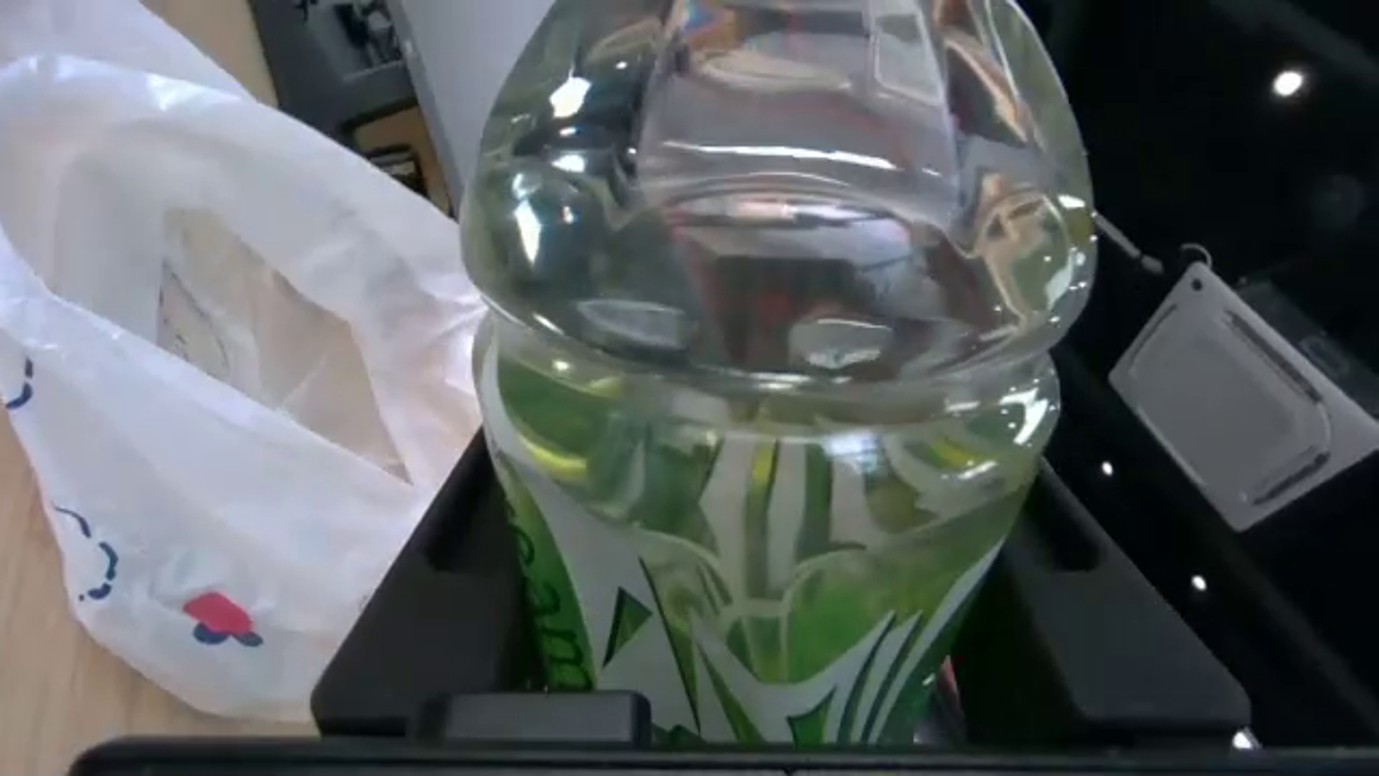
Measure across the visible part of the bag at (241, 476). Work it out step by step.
Real size: about 22.6 cm
Opposite edges: (241, 95), (241, 714)
Size in the image = 714 - 95 = 619 px
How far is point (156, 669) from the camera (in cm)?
20.8
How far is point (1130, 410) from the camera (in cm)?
270.9
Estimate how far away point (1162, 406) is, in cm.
255.5
